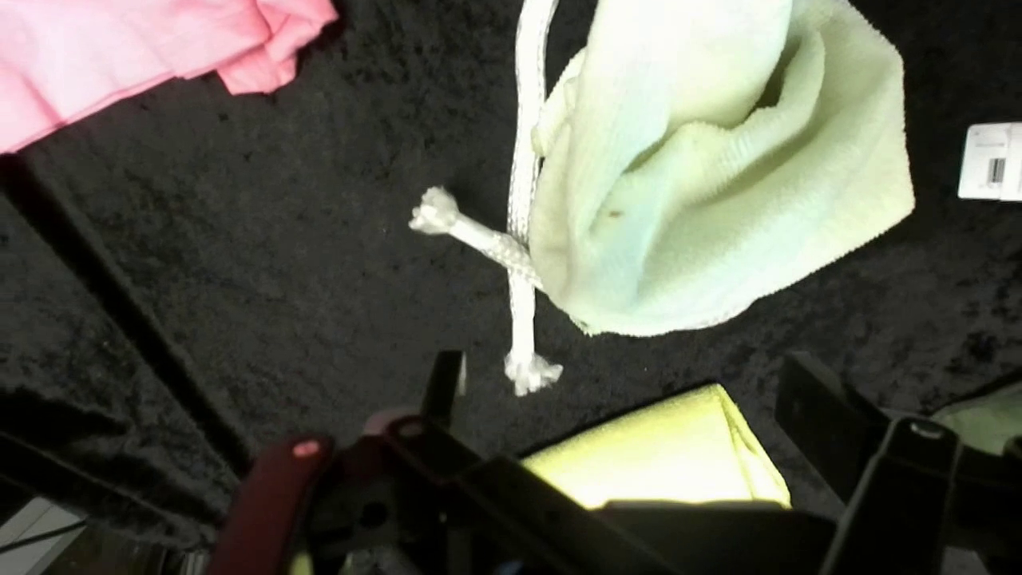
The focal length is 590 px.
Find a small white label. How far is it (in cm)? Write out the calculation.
Location: (992, 160)
Opposite edges: (990, 124), (990, 199)
Apparent size = 199 - 124 = 75 px
Actual size ≈ 3.3 cm
Distance from the camera = focal length * actual size / apparent size = 590 * 3.3 / 75 = 26.0 cm
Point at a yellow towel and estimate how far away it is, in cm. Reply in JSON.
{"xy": [679, 452], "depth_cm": 32.6}
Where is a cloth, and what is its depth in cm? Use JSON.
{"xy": [90, 50], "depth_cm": 28.4}
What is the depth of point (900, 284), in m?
0.29
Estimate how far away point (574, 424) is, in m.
0.35
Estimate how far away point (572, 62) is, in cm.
24.7
